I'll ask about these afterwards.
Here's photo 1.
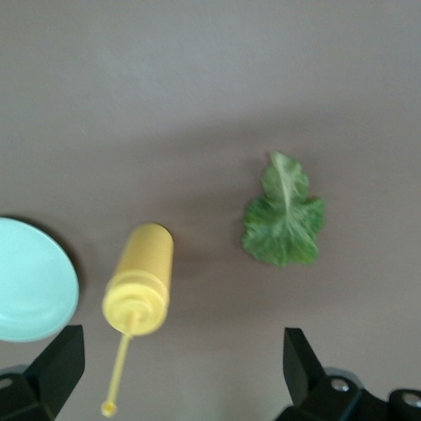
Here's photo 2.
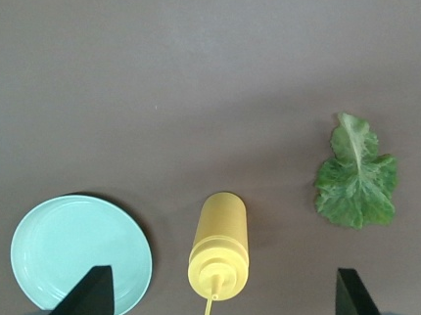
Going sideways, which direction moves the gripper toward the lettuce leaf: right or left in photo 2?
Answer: right
